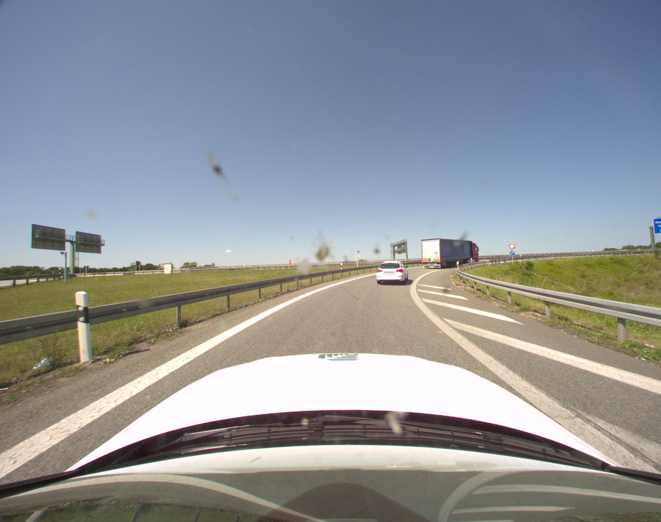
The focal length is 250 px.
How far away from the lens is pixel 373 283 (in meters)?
15.9

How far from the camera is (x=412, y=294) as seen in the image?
11103mm

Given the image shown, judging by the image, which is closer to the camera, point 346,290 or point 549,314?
point 549,314

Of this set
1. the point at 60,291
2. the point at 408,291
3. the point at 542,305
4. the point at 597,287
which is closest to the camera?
the point at 542,305

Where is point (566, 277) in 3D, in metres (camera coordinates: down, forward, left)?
(2.55, 36.15, -33.87)

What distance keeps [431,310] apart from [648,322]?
4.08 meters

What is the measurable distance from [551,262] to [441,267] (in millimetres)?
21820

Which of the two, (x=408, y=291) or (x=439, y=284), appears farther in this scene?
(x=439, y=284)

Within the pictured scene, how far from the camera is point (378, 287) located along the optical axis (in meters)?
13.8

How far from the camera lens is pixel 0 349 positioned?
4.67m

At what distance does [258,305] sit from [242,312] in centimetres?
127

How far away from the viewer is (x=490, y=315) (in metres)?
6.95

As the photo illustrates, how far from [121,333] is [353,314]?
5.48m

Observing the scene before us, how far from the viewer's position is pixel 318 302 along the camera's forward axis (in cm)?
882

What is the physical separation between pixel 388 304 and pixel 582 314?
5.53m

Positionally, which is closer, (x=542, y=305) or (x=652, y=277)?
(x=542, y=305)

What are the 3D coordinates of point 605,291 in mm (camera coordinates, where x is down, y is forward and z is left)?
(4240, 32887, -35885)

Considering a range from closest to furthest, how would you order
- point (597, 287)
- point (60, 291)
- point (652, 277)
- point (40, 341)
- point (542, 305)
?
point (40, 341), point (542, 305), point (60, 291), point (597, 287), point (652, 277)

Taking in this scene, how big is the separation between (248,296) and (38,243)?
5998 centimetres

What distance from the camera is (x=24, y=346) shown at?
4704mm

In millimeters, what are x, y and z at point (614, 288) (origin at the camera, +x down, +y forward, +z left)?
(4130, 35136, -39633)

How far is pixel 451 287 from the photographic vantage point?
13.7 meters

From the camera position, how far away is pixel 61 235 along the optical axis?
48.6 m
